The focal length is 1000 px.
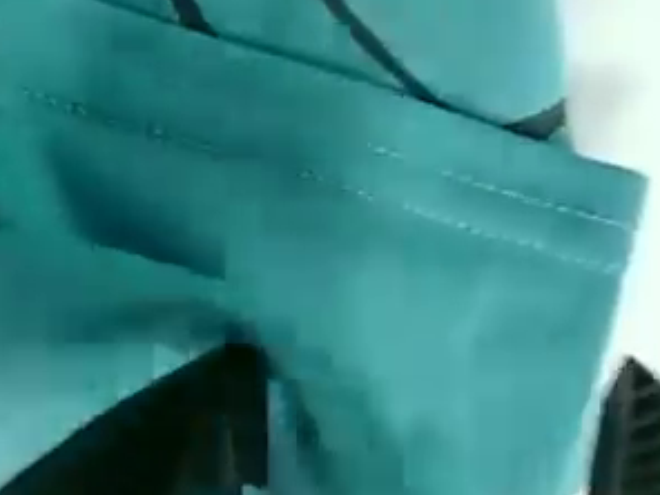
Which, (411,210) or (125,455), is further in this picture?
(411,210)

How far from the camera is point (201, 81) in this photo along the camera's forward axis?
143 millimetres

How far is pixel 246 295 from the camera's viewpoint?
0.465 ft

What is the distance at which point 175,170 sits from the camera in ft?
0.468

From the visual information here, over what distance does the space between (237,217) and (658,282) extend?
8.5 centimetres

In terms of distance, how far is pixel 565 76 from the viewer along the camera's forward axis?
0.166 m

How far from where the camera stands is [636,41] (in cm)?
16.8

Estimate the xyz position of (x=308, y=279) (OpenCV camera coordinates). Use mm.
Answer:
(-3, 5, 142)

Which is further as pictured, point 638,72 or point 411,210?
point 638,72

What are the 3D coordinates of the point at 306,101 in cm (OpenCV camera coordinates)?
(-0.3, -2.1, 14.3)

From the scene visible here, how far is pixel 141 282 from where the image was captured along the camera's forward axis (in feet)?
0.464

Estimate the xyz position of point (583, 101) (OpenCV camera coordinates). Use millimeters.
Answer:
(43, -25, 170)

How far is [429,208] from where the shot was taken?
0.480 ft

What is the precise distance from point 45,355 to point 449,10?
0.255ft

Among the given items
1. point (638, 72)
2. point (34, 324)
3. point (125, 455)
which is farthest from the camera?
point (638, 72)

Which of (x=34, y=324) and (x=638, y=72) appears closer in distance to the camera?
(x=34, y=324)

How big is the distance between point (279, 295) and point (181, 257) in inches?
0.59

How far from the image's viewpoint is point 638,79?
0.559 feet

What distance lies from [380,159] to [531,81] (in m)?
0.030

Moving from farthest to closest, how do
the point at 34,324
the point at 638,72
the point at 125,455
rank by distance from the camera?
the point at 638,72 > the point at 34,324 > the point at 125,455

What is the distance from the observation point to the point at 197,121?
143 millimetres
